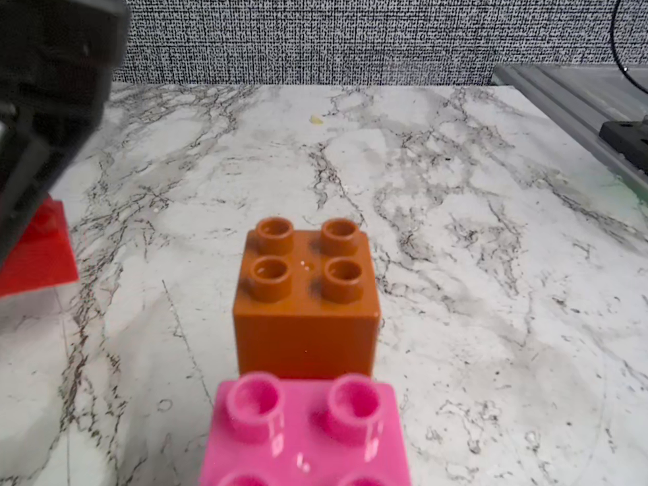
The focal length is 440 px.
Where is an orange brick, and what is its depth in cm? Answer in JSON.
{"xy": [304, 300], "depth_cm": 9.3}
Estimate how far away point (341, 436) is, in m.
0.074
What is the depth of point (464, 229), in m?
0.235
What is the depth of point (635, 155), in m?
0.320
